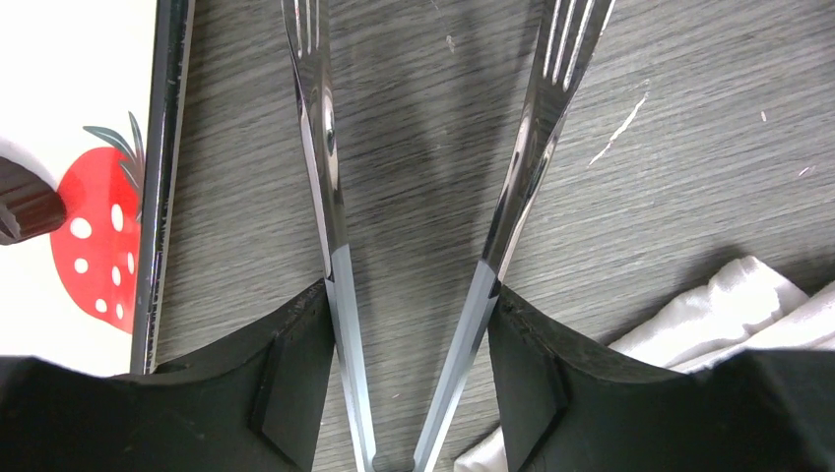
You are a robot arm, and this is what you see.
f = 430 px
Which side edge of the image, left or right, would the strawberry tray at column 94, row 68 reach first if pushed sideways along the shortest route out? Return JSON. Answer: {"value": "left"}
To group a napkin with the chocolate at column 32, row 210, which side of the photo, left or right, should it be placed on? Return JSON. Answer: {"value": "left"}
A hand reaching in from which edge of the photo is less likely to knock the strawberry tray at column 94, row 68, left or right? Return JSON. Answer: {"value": "right"}
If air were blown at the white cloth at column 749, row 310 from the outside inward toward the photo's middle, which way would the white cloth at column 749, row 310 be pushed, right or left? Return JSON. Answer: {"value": "left"}
